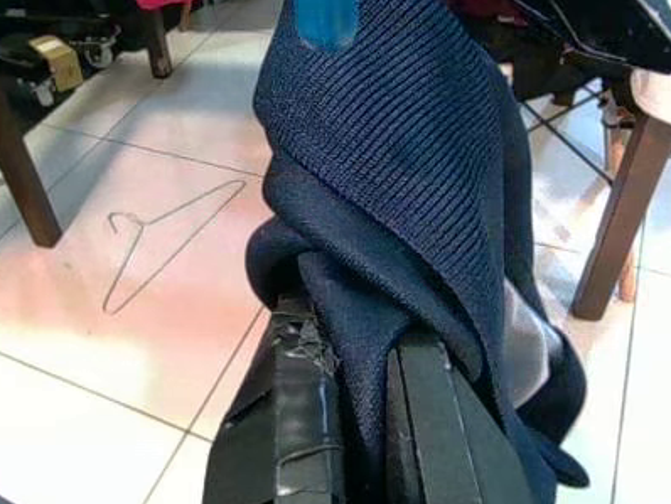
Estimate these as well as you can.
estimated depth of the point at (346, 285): 8.4 cm
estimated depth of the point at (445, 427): 7.1 cm
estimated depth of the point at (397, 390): 7.4 cm
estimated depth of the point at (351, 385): 7.6 cm
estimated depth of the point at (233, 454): 7.0 cm
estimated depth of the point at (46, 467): 92.1 cm
